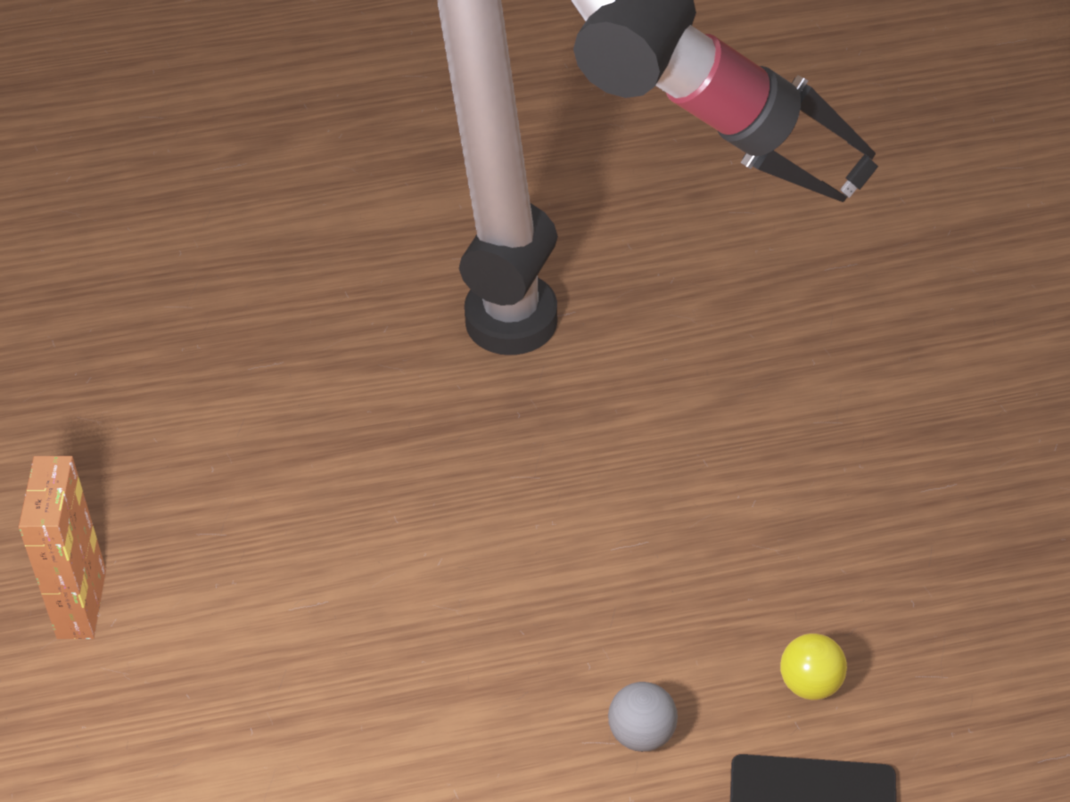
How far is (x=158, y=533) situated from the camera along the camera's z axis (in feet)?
7.20

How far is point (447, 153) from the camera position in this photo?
2572mm

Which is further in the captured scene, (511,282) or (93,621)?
(511,282)

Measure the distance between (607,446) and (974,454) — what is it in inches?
15.61

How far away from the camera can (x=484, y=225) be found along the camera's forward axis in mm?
2232

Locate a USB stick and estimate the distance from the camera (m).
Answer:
(859, 175), 1.992 m

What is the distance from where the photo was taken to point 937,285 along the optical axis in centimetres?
240.8

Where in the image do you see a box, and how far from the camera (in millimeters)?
(62, 546), 1987 millimeters

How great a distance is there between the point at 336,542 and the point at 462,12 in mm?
569

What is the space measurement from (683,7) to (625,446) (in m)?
0.59

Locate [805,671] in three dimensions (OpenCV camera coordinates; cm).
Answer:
(26.1, 26.1, 200.0)

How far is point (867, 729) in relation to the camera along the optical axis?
2.02m

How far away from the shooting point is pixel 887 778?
1974 millimetres

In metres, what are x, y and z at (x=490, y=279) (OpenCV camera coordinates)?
(-0.048, -0.133, 2.270)

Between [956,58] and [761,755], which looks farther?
[956,58]

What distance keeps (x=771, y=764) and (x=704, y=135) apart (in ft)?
2.97

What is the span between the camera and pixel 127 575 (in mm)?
2158

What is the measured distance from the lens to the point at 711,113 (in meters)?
1.87

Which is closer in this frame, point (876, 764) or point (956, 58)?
point (876, 764)
